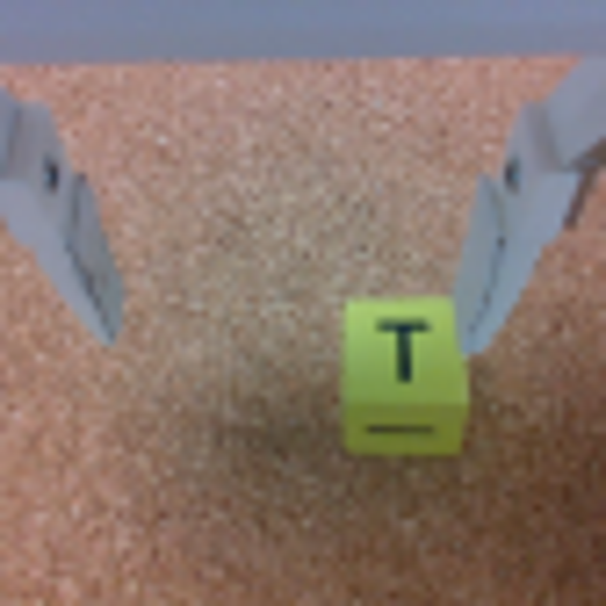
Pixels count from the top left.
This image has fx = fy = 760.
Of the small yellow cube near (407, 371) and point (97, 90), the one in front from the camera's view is the small yellow cube near (407, 371).
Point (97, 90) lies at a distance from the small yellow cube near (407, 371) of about 211 mm.
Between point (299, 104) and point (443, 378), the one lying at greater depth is point (299, 104).
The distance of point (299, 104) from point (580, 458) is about 185 mm.
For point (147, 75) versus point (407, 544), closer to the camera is point (407, 544).
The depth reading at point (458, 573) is 211 mm.
